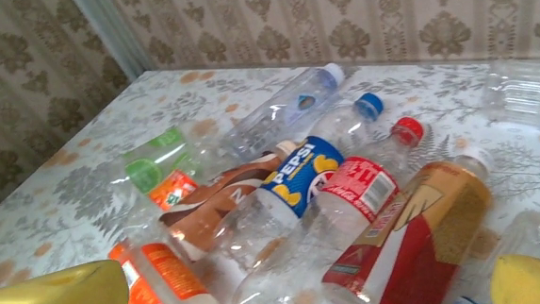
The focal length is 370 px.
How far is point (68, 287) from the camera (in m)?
0.075
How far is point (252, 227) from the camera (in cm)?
32.8
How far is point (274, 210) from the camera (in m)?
0.330
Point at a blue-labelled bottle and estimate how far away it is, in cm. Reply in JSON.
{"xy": [267, 215], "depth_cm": 32.8}
